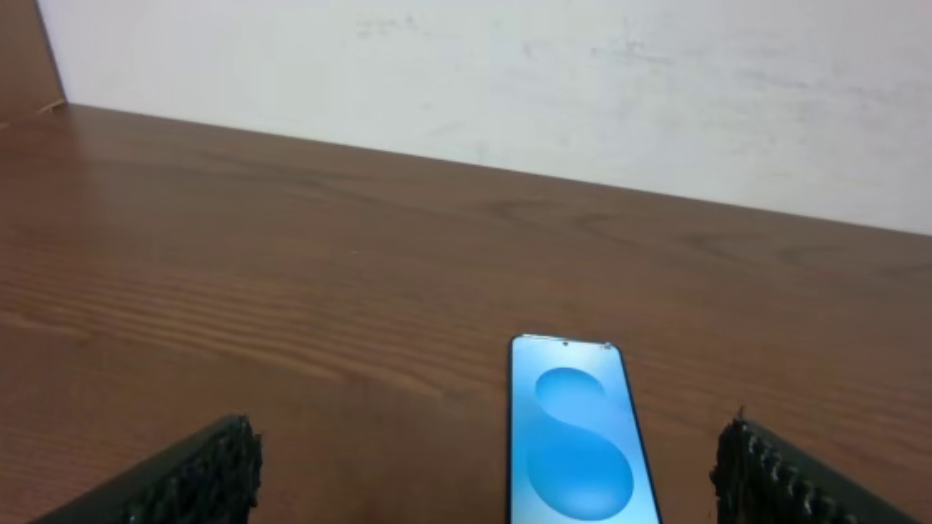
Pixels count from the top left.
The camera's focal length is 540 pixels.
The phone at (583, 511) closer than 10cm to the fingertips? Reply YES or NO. NO
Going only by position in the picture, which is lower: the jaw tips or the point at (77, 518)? the point at (77, 518)
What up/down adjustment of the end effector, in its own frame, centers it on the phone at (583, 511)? 15.3cm down
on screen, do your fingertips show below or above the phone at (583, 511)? above
